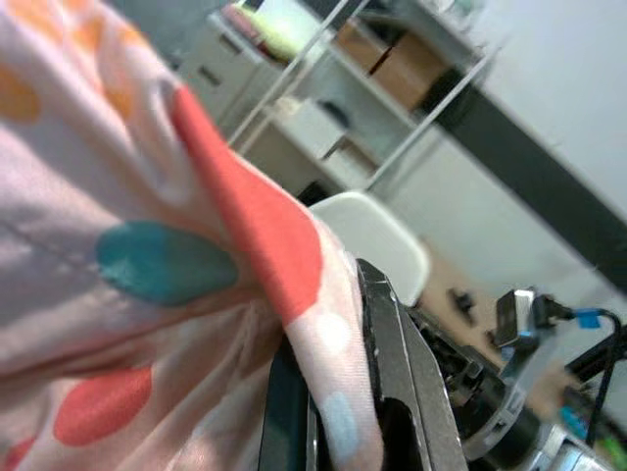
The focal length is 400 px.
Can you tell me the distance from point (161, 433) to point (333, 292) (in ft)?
0.18

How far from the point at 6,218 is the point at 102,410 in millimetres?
48

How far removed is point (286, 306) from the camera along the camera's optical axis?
0.219 ft

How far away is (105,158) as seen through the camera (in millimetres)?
77

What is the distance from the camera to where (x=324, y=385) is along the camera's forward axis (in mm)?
64

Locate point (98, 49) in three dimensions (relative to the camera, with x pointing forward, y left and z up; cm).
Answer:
(7.7, 4.3, 3.6)

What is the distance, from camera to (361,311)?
0.253 ft

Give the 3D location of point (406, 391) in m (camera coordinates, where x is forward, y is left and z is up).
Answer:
(0.065, -0.015, -0.026)

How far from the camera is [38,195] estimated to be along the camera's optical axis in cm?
7.5

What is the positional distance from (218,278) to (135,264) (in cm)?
1.8

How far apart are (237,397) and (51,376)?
4.7 cm

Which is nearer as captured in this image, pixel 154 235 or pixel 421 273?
pixel 154 235

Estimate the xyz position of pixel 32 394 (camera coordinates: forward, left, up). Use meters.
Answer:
(0.094, 0.067, -0.038)

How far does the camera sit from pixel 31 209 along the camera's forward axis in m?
0.07

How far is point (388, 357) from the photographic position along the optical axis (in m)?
0.07

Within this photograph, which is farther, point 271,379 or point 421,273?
point 421,273

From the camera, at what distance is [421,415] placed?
62 mm

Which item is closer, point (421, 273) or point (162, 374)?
point (162, 374)

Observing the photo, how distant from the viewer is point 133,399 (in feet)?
0.30

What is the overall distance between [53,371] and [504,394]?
0.777 feet
